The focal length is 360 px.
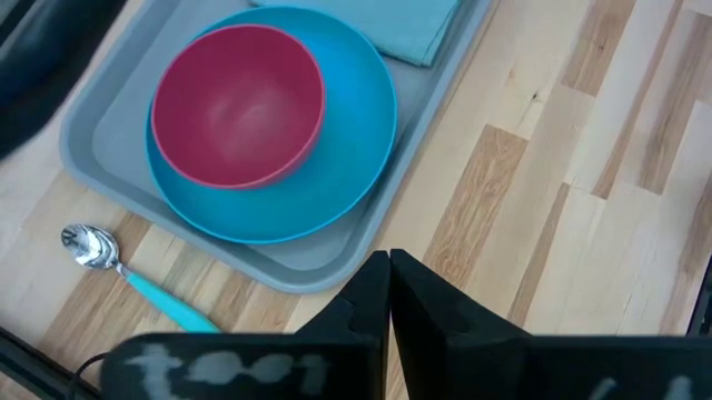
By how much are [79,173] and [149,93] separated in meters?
0.114

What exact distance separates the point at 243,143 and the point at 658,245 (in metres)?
0.415

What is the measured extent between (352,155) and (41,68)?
0.391m

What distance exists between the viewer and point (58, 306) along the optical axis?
0.361 metres

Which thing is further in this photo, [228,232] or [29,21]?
[29,21]

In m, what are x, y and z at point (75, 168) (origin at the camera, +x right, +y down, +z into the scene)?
(-0.302, -0.038, 0.380)

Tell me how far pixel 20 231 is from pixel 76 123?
12.9cm

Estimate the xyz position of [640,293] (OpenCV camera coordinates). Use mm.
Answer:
(258, 83, 326)

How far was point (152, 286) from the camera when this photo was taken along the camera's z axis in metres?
0.346

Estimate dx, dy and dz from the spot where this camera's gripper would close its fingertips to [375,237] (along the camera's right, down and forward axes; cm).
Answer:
(0.7, 1.4, 24.5)

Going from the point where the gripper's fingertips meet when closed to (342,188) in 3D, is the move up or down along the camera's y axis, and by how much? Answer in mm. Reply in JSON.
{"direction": "up", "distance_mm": 34}

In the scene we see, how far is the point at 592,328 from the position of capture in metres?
0.323

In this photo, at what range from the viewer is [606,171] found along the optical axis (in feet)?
1.158

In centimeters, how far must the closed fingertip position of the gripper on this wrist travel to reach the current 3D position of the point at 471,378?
5.9

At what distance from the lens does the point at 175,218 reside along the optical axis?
36.2 cm

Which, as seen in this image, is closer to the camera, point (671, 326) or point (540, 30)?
point (671, 326)

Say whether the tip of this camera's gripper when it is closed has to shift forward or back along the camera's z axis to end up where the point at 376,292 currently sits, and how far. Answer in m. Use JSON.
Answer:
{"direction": "back", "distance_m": 0.033}

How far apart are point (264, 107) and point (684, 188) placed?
425 mm

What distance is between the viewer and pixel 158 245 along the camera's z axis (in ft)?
1.208

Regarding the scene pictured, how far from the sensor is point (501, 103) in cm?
37.6

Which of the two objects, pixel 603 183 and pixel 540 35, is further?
pixel 540 35

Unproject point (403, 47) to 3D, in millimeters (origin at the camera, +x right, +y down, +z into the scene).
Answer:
(48, -169, 386)

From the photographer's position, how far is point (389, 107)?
0.356m

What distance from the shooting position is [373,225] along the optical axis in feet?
1.112

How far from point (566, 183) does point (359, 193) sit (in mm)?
205
